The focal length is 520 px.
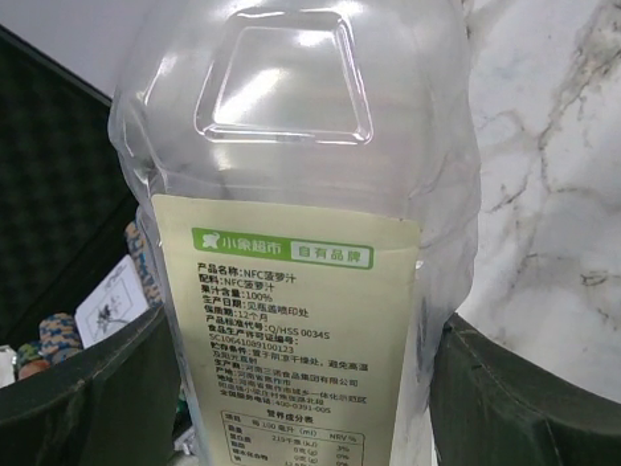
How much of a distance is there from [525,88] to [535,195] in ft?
0.249

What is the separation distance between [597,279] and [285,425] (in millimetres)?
221

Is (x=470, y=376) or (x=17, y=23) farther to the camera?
(x=17, y=23)

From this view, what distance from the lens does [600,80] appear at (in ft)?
1.004

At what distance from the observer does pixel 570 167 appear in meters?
0.303

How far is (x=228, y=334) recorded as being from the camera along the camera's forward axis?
115 mm

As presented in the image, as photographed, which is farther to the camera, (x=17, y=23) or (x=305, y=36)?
(x=17, y=23)

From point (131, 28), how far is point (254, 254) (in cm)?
63.4

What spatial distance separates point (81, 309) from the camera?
512 millimetres

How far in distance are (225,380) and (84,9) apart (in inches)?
23.99

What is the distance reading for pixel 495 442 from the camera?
0.076m

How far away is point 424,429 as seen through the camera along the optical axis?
0.439 ft

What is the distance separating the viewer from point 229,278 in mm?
106

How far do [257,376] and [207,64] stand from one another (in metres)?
0.069

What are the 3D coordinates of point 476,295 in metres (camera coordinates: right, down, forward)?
(0.102, 0.039, 0.314)

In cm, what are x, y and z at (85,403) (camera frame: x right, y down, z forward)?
(-3.5, 2.7, 8.1)

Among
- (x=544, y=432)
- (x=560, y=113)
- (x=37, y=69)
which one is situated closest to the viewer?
(x=544, y=432)

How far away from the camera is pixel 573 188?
11.71 inches

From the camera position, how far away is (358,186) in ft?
0.298

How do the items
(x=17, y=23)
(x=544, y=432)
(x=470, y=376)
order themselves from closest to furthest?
(x=544, y=432)
(x=470, y=376)
(x=17, y=23)

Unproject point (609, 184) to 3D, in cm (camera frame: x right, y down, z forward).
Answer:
(16.9, -2.7, 28.6)

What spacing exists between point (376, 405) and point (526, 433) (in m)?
0.057

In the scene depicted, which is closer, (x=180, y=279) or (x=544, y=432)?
(x=544, y=432)
